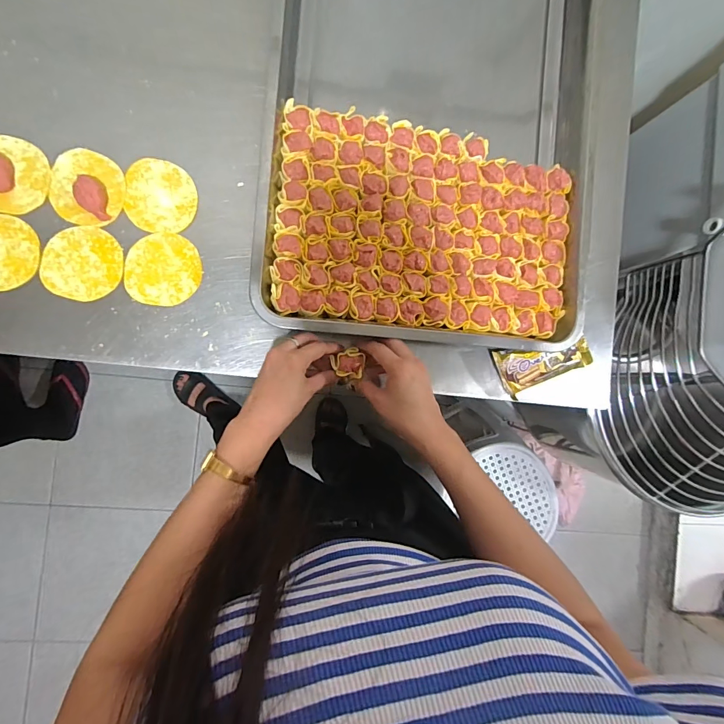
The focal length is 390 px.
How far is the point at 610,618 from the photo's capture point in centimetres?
138.9

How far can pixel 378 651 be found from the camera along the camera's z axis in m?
0.187

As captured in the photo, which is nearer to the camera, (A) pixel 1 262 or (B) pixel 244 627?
(B) pixel 244 627

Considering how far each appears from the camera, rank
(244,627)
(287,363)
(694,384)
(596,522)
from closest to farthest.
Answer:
(244,627) < (287,363) < (694,384) < (596,522)

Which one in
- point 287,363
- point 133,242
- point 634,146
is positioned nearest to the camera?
point 287,363

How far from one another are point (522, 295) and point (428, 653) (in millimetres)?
400

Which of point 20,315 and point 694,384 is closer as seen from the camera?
point 20,315

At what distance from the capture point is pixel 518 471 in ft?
2.912

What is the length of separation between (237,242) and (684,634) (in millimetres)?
1717

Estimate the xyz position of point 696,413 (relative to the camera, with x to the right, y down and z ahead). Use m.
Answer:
(0.527, 0.081, 0.641)

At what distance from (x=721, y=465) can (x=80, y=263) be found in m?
0.998

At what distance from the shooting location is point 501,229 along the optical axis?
488 millimetres

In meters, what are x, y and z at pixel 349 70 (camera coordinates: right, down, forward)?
(-0.017, -0.376, 0.506)

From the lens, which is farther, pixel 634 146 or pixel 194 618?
pixel 634 146

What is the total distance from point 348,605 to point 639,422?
0.684 metres

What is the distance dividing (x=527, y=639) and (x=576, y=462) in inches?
41.79

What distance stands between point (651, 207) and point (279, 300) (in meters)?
0.750

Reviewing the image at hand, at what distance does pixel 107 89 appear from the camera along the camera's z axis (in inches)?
17.48

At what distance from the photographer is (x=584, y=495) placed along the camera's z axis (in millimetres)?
1392

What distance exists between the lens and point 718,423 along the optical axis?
638 mm

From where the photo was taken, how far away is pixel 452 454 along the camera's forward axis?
1.306 feet

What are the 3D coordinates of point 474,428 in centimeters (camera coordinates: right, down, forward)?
(37.3, 22.2, 133.3)

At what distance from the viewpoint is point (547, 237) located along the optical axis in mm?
493
